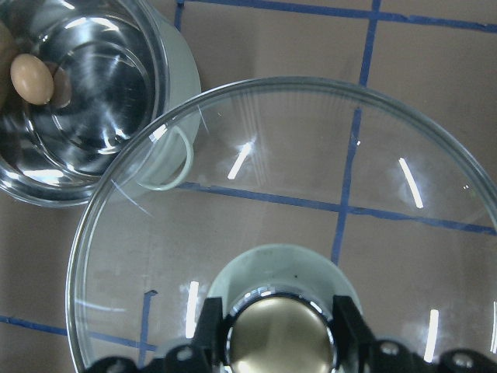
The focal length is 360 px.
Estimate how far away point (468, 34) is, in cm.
42.7
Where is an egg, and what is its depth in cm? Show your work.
Pixel: (32, 78)
Edges: (18, 93), (45, 66)
Size in pixels = √((45 − 18)² + (93 − 66)²) = 38 px
Actual size ≈ 4.4 cm
Depth = focal length × actual size ÷ size in pixels = 360 × 4.4 ÷ 38 = 41.7 cm
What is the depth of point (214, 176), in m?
0.459
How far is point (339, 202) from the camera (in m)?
0.462
